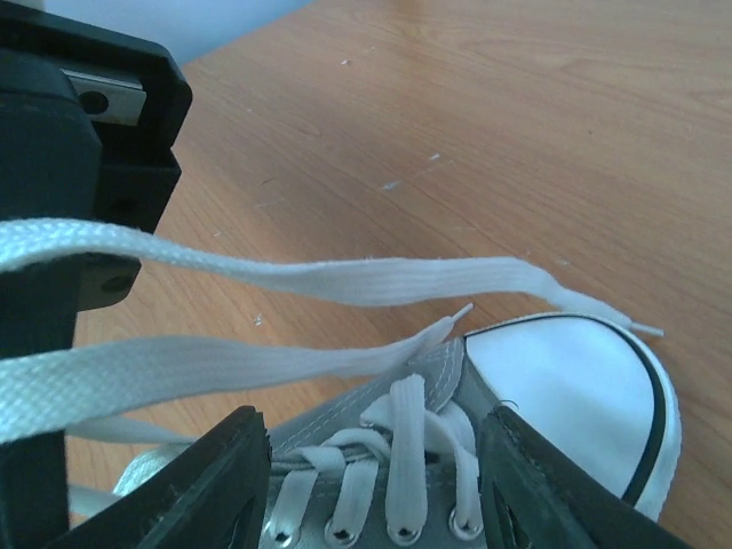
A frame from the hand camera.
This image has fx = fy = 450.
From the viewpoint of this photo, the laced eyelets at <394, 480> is 11.9 cm away.
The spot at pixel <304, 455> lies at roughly 12.3 cm from the camera.
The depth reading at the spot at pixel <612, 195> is 24.1 cm.
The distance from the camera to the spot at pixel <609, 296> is 20.1 cm.
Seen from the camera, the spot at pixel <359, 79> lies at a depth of 41.3 cm.
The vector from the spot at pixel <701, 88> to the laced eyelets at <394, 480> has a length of 31.4 cm.
